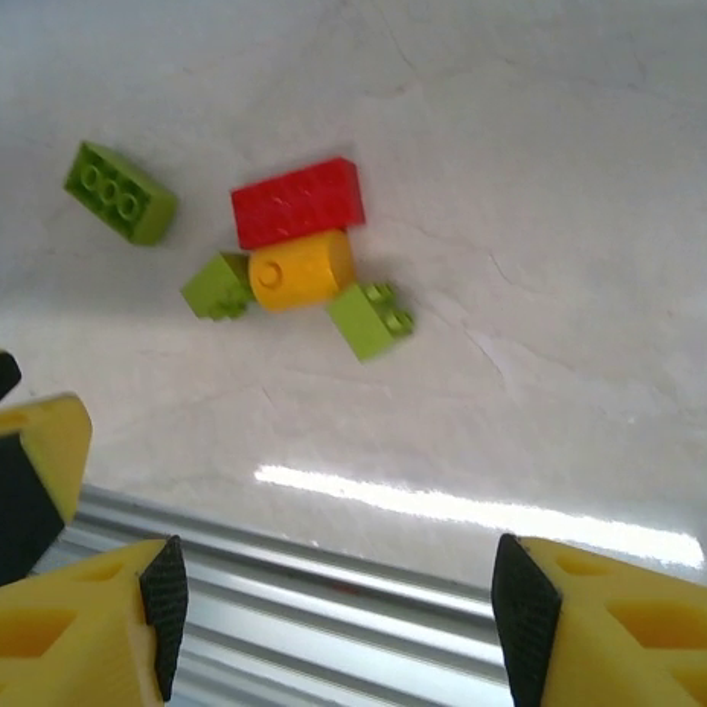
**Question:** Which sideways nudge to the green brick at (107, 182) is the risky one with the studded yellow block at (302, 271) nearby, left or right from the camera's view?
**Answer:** right

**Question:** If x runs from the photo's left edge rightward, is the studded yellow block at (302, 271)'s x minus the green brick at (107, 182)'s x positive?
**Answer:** yes

